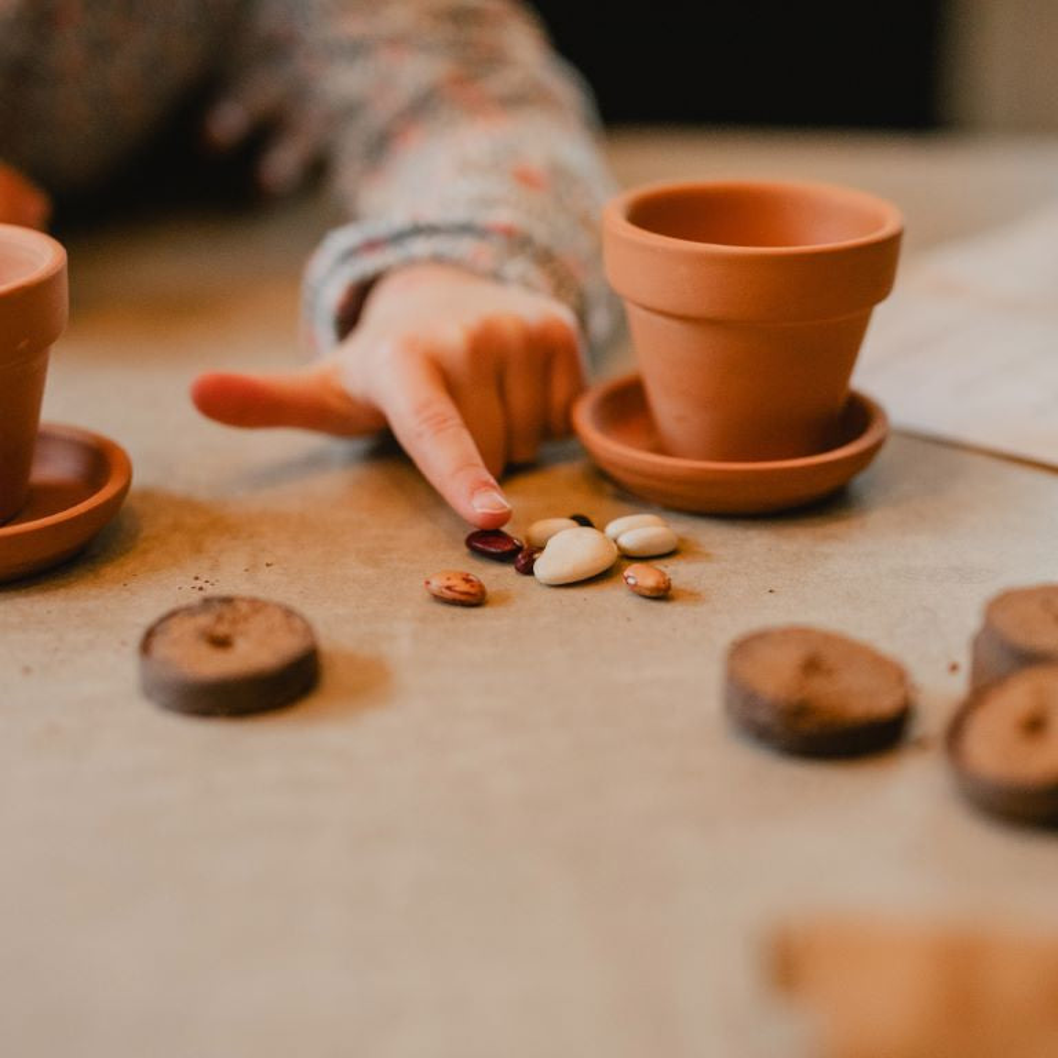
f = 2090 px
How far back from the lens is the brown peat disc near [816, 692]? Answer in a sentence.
I'd say 459 mm.
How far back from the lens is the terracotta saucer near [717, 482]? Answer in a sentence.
I'd say 552 mm.
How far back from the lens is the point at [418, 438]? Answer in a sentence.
I'd say 565 mm.
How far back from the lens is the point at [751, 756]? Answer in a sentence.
I'd say 460 mm.
